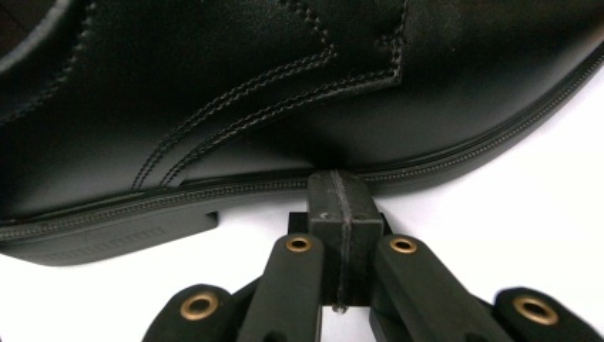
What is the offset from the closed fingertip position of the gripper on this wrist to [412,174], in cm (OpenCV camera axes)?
(3.4, -0.5, 0.7)

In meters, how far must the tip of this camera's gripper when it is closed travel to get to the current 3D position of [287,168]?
0.018

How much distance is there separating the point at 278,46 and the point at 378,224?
0.048 m

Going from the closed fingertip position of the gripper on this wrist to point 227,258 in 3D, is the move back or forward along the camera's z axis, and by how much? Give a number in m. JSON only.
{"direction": "forward", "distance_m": 0.043}

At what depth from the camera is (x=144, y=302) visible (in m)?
0.151

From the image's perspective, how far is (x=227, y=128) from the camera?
0.084 m

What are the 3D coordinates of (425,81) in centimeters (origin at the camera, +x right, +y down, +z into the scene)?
(4.2, -3.0, 10.4)

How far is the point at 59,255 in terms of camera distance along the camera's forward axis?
0.149 metres

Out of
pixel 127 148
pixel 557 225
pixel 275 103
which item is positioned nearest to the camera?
pixel 275 103

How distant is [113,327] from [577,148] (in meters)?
0.243

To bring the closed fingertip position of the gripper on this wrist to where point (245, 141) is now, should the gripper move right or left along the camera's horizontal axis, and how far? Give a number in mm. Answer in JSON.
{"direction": "left", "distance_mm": 25}

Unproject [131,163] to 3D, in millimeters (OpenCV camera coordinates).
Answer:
(-61, -3, 111)

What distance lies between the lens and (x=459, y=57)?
101 mm

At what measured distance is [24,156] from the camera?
102 mm

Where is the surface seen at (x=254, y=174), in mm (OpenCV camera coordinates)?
(-16, 1, 104)

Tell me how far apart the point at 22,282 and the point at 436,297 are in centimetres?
20.8

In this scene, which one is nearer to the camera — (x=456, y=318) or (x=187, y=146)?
(x=456, y=318)

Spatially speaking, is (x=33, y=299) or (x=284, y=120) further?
(x=33, y=299)

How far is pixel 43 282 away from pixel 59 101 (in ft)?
0.416

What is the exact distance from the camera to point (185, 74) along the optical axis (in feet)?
0.294

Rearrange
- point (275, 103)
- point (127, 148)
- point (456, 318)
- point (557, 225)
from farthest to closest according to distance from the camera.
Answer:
point (557, 225) → point (127, 148) → point (275, 103) → point (456, 318)

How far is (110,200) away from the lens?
10.5cm

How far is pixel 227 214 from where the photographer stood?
0.545 feet

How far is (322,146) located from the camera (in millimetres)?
95

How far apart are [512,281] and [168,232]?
153mm

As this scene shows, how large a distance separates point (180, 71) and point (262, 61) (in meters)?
0.029

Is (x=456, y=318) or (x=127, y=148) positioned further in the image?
(x=127, y=148)
